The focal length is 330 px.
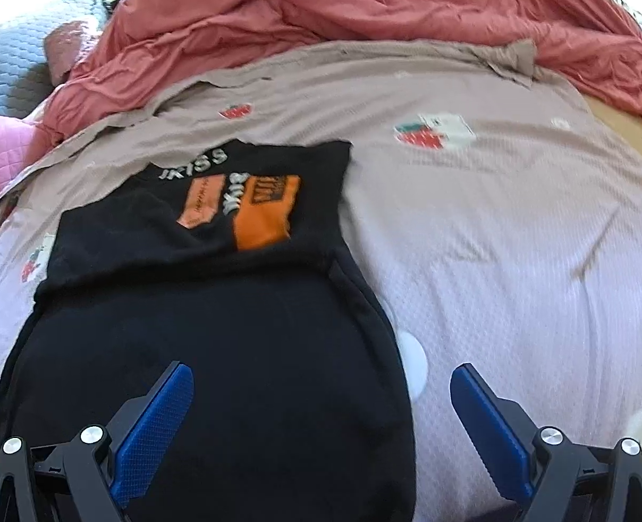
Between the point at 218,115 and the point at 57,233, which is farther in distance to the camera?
the point at 218,115

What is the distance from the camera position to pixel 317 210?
284 millimetres

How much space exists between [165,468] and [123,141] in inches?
22.20

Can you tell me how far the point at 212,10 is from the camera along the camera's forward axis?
1.636ft

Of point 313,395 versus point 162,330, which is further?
point 162,330

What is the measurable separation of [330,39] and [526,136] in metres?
0.449

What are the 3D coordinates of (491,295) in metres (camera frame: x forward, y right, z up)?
(0.212, 0.123, -0.024)

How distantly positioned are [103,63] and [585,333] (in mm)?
1026

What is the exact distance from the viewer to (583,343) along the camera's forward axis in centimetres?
17.3

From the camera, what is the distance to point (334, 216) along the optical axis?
276 mm

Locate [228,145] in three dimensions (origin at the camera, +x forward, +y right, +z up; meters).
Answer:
(0.386, -0.117, 0.147)

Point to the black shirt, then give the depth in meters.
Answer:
[229,353], 0.214 meters

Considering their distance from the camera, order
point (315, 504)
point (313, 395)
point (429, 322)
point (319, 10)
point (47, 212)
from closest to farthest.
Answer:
point (315, 504), point (313, 395), point (429, 322), point (47, 212), point (319, 10)

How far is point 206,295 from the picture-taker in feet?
0.820

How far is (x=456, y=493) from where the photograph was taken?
0.461 feet

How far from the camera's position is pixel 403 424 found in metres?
0.162

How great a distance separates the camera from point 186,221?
0.310 meters

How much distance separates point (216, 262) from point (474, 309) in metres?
0.204
